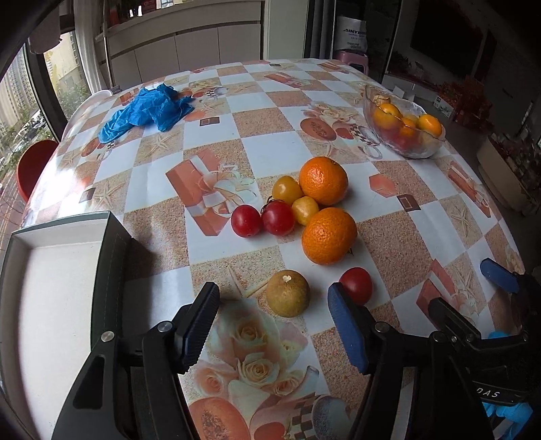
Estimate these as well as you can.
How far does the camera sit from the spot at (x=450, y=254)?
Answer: 5.7in.
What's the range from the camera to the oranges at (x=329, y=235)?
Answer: 4.5in.
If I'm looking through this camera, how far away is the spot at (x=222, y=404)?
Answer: 3.5in.
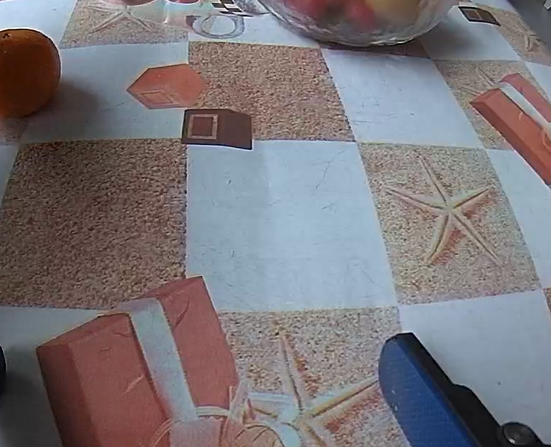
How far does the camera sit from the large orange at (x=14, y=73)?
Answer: 5.1in.
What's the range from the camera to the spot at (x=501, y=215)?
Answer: 6.1in.
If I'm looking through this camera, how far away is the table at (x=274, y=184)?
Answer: 5.8in.
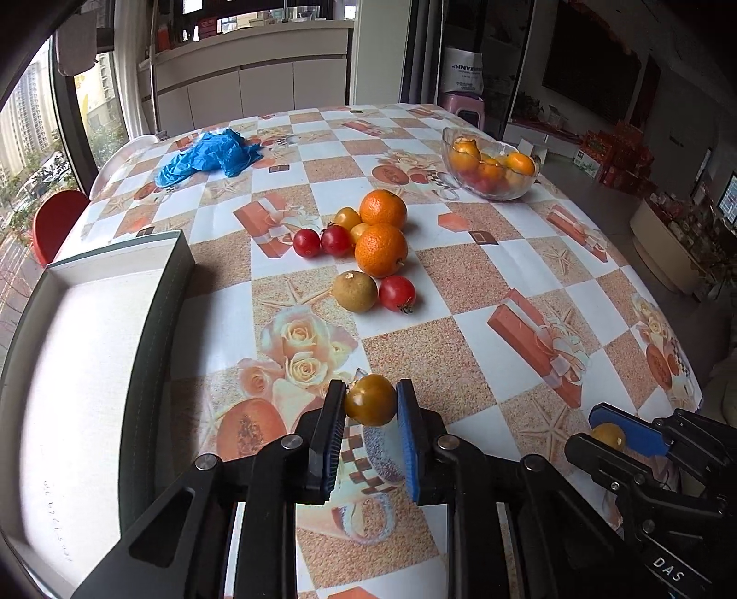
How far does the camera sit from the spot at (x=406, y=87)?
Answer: 46.0in.
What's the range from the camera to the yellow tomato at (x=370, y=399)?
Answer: 4.2in.
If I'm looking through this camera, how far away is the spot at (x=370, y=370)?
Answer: 6.3in.
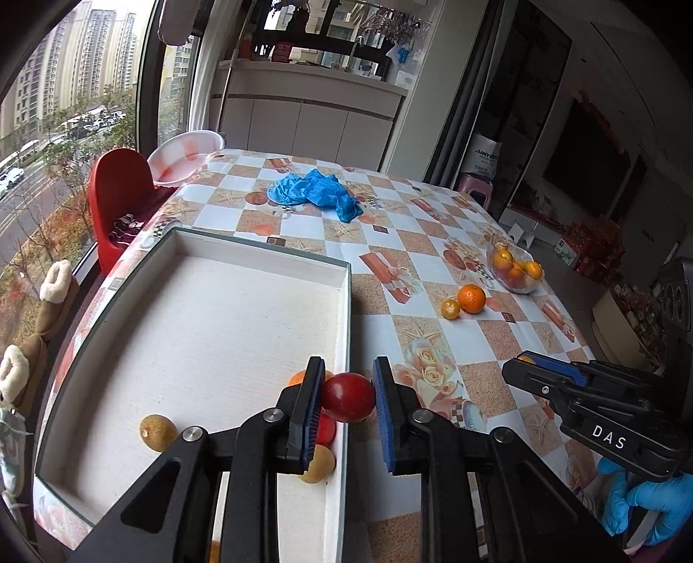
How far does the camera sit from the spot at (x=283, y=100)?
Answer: 47.5in.
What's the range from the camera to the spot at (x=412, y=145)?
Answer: 55.6in.
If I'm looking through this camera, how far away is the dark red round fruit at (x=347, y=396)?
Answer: 4.1in.
